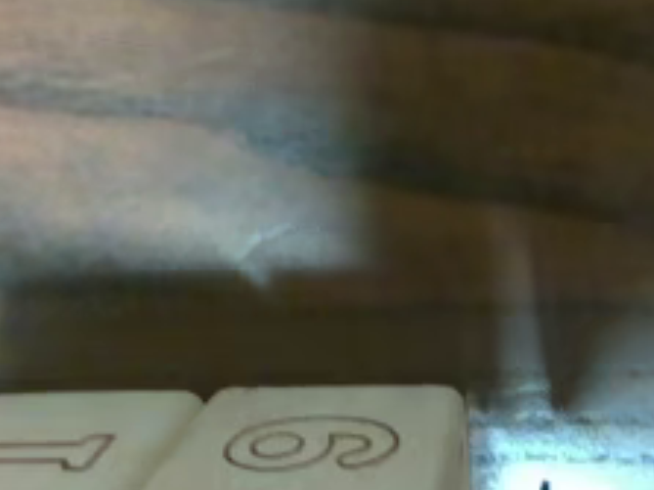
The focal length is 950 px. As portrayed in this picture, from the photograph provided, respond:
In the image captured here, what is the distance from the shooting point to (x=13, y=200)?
116 mm

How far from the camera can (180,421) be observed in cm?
11.0

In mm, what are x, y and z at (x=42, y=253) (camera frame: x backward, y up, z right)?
(-117, -1, -32)

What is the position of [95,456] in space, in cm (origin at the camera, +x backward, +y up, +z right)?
(-10.4, -2.2, -2.3)

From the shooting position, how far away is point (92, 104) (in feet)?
0.362

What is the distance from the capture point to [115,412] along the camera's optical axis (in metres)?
0.113

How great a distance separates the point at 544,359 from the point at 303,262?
29 millimetres

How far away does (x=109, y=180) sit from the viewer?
0.369 feet

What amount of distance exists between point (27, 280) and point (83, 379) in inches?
0.53

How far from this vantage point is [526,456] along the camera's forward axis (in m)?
0.110

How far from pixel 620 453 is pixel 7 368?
74 mm

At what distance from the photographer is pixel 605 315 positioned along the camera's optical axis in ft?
0.340

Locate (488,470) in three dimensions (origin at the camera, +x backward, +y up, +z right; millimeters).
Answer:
(-112, -27, 19)

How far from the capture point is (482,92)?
100mm

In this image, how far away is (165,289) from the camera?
115mm

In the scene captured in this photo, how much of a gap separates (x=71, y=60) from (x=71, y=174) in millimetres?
13

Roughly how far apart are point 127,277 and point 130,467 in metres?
0.024
